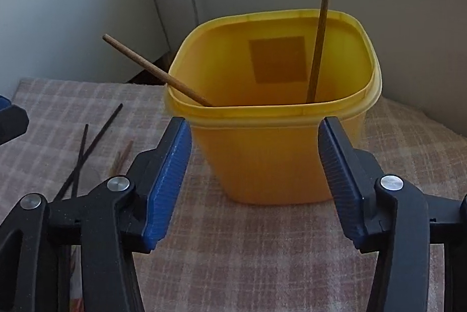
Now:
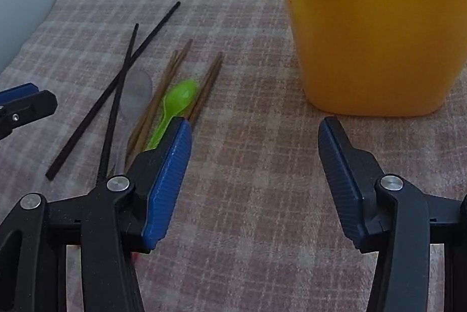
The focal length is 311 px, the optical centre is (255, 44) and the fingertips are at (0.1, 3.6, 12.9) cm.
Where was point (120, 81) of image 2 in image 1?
[76, 176]
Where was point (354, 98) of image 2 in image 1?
[263, 192]
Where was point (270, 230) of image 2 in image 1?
[199, 296]
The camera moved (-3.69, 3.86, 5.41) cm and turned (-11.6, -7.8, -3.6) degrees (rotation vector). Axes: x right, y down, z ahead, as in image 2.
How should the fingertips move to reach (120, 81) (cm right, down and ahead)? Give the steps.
Same point in image 1: (76, 176)
Lens distortion: too large to triangulate
Depth by eye ≈ 28.0 cm
Right of the camera ≈ -13.1 cm
Down from the camera ≈ 3.6 cm
Offset = (right, down, depth) - fingertips = (-13.1, 3.6, 28.0) - (0.1, 3.6, 12.9) = (-13.2, 0.0, 15.1) cm
Between the fingers? no
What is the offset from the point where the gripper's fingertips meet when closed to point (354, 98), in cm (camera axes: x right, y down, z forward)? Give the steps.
Same point in image 1: (263, 192)
Lens distortion: too large to triangulate
Depth by eye ≈ 20.1 cm
Right of the camera ≈ 6.7 cm
Down from the camera ≈ 3.7 cm
Offset = (right, down, depth) - fingertips = (6.7, 3.7, 20.1) - (0.1, 3.6, 12.9) = (6.6, 0.1, 7.2) cm
Between the fingers? no
